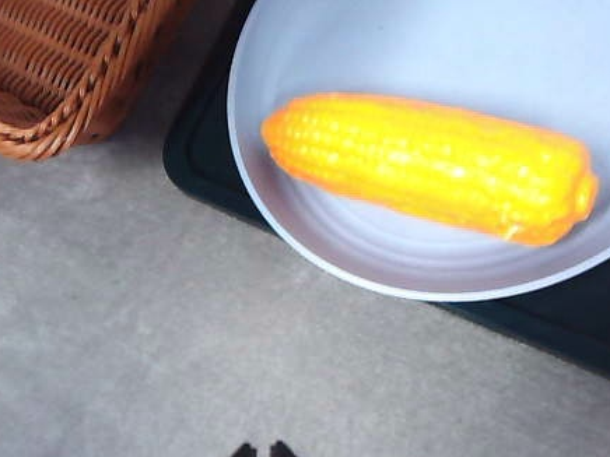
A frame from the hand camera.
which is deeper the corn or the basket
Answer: the basket
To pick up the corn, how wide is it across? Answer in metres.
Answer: 0.044 metres
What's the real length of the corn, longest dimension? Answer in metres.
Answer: 0.136 metres
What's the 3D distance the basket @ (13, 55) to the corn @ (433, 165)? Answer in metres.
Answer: 0.252 metres
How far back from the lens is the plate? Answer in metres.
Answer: 0.290 metres
